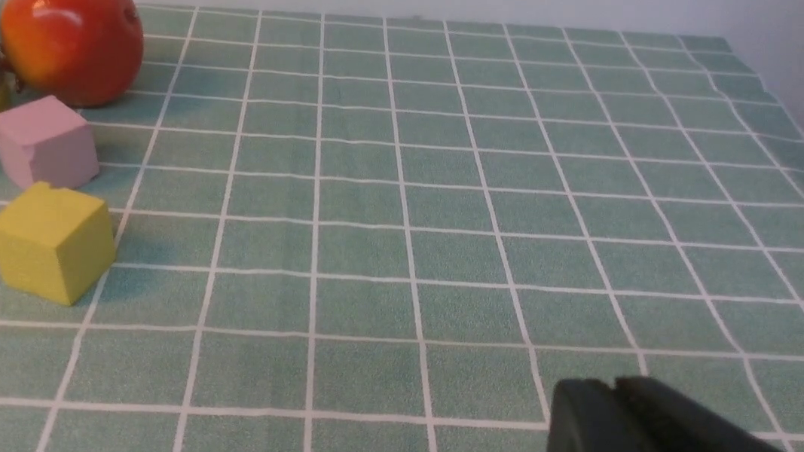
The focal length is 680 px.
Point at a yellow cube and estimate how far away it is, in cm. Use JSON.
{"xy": [48, 232], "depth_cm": 28.3}
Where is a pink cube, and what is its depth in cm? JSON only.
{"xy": [41, 130], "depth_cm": 33.8}
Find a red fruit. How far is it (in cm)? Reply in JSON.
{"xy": [71, 32], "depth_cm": 37.0}
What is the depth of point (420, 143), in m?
0.416
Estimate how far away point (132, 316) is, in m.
0.299
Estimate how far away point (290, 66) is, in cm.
47.6
